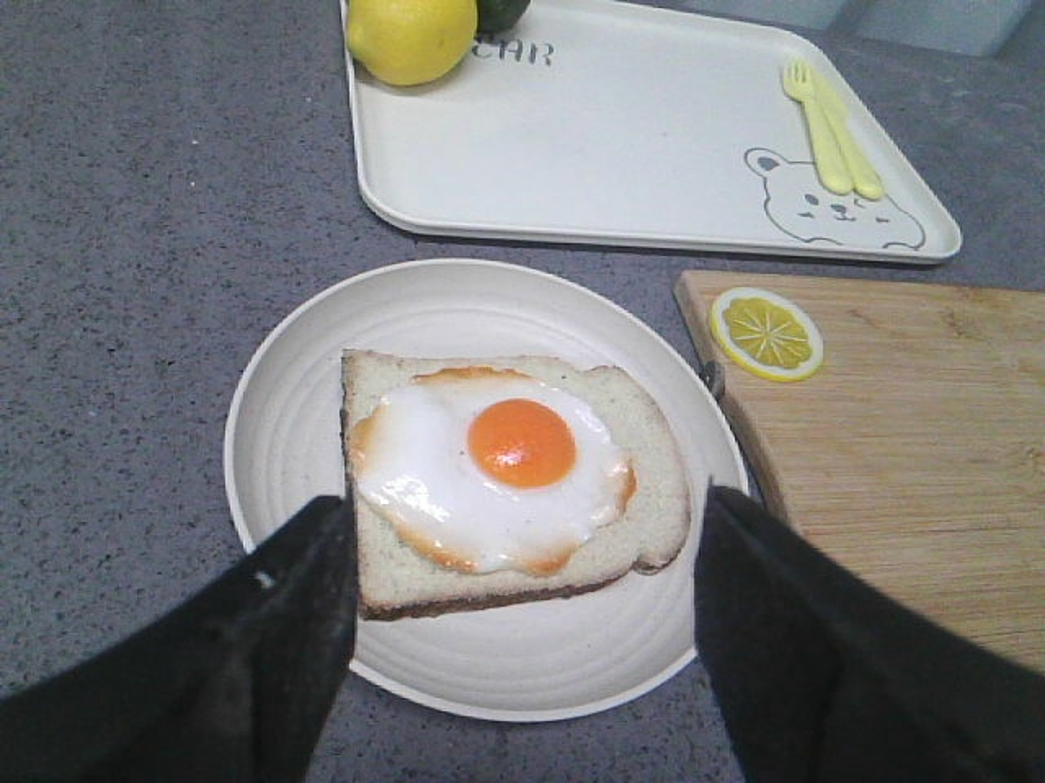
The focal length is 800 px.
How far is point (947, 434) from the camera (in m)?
0.383
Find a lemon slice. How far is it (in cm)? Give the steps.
Position in the image: (760, 327)
Edges: (715, 300), (817, 367)
Size in the image = √((817 − 715)² + (367 − 300)²) = 122 px
Physical size ≈ 5.8 cm
Distance = focal length × physical size ÷ size in the image = 800 × 5.8 ÷ 122 = 38.0 cm
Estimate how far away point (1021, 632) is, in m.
0.319
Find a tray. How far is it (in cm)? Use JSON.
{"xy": [618, 123], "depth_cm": 51.9}
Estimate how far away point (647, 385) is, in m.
0.353
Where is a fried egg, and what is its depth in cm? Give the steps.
Position in the image: (495, 472)
Edges: (410, 384), (572, 552)
Size in the image = √((572 − 410)² + (552 − 384)²) = 233 px
Physical size ≈ 8.8 cm
Distance = focal length × physical size ÷ size in the image = 800 × 8.8 ÷ 233 = 30.2 cm
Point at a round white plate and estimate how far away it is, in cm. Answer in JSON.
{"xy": [585, 653], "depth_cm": 28.0}
